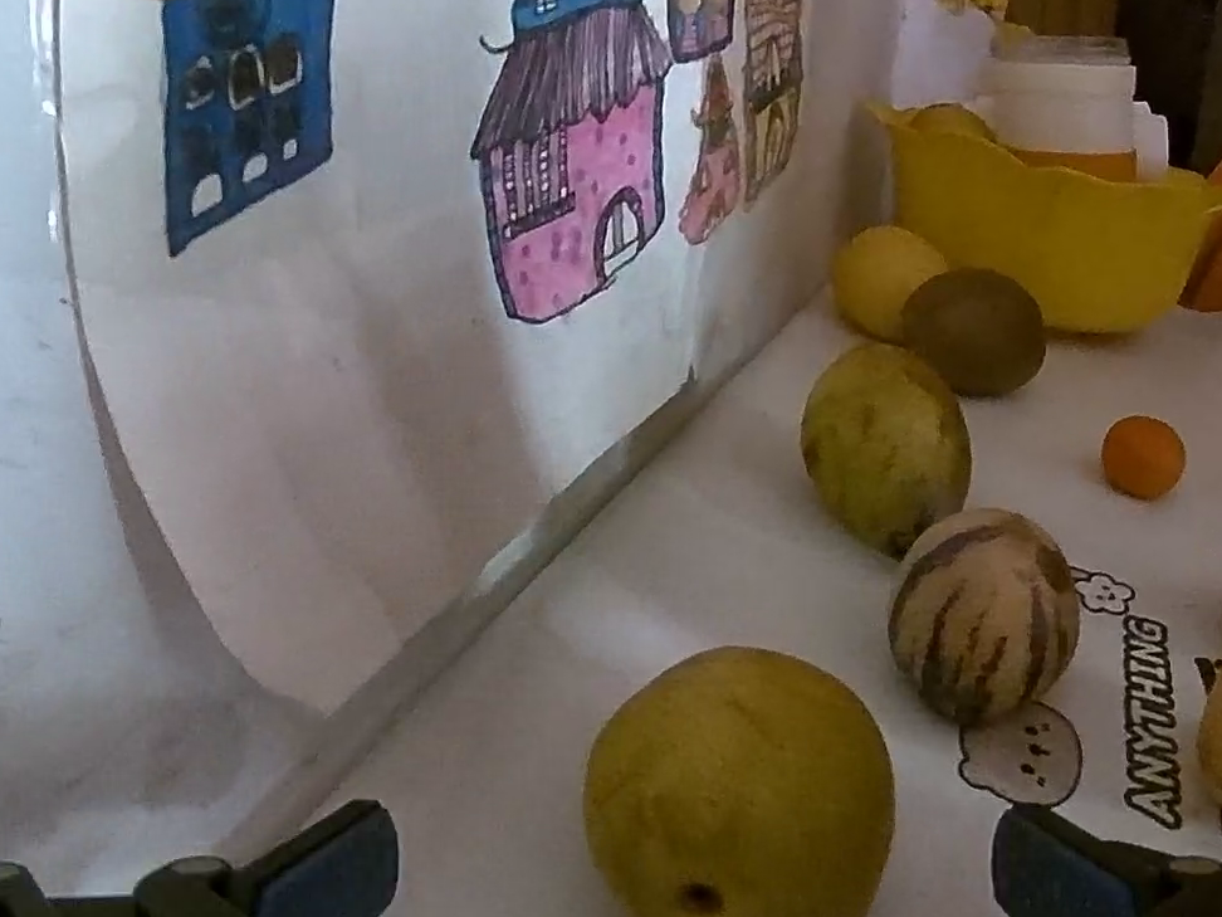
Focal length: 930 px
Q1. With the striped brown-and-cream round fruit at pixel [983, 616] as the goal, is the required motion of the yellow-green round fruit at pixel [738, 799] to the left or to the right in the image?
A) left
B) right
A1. B

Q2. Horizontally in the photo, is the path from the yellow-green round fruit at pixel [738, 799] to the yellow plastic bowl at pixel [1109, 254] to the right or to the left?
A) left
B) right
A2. B

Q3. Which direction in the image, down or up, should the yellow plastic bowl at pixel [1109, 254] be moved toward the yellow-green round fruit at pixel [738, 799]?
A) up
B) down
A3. B

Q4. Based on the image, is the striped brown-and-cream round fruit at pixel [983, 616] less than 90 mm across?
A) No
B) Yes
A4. B

